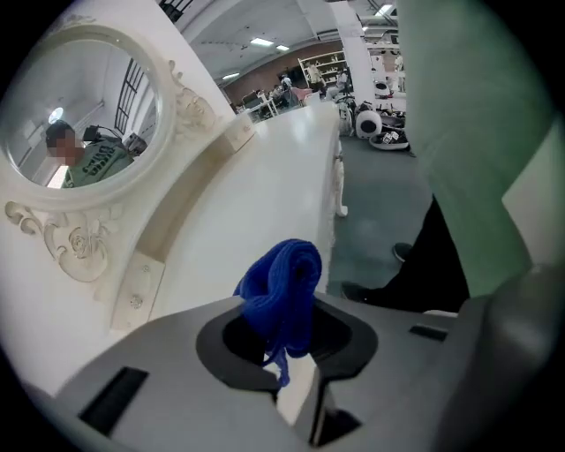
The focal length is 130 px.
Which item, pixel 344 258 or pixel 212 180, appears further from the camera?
pixel 344 258

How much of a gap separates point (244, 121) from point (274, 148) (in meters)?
0.236

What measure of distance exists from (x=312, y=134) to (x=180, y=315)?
0.374 metres

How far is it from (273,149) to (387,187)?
3.752ft

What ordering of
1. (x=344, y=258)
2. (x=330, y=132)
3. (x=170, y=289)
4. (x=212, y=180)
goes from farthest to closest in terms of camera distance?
(x=344, y=258), (x=212, y=180), (x=330, y=132), (x=170, y=289)

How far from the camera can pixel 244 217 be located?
0.210m

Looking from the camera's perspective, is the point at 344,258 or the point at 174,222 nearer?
the point at 174,222

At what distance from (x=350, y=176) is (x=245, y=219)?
1.299m

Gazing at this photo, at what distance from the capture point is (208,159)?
40.3 cm

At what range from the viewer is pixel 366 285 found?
26.89 inches

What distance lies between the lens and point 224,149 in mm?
391

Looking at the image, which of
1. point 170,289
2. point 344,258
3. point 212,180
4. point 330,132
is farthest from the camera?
point 344,258

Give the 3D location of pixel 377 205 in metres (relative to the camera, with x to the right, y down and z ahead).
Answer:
(0.755, -0.165, 0.914)

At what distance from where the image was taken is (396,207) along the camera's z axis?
836 millimetres

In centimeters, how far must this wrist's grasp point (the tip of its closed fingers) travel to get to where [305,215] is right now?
9.0

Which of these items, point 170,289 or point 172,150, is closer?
point 170,289

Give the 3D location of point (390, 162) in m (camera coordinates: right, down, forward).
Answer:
(1.116, -0.649, 1.066)

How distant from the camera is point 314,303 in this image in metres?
0.083

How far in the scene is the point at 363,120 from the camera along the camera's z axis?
1149 mm

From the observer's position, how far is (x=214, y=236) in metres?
0.218

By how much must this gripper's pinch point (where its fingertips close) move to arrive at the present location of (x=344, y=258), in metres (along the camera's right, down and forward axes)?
(0.411, 0.160, 0.714)

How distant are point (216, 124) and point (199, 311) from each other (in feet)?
2.047

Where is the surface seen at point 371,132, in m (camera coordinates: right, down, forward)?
(1.086, -1.133, 1.240)

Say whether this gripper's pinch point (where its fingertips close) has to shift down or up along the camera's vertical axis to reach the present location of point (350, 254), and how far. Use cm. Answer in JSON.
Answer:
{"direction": "down", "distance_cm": 13.7}

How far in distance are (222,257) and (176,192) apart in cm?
27.4

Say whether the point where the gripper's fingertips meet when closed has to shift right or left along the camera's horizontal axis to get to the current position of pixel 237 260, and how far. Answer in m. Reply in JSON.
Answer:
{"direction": "left", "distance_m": 0.069}

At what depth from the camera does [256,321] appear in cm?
7.2
